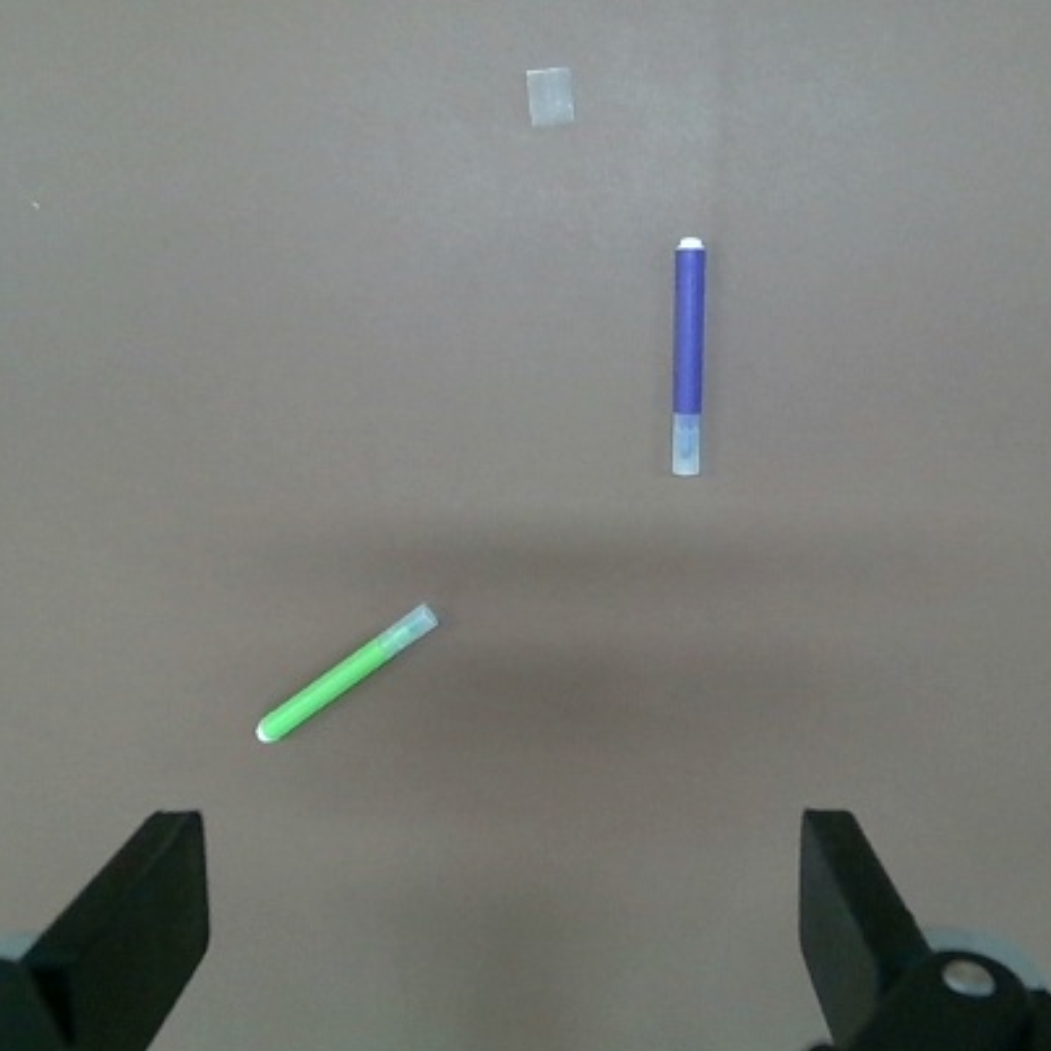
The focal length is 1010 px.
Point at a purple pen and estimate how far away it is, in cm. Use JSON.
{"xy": [692, 251], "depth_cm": 56.1}
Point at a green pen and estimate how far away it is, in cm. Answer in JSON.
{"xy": [366, 661], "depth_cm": 60.3}
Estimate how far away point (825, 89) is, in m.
0.545
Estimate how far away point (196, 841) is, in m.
0.153
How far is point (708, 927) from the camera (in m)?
0.630
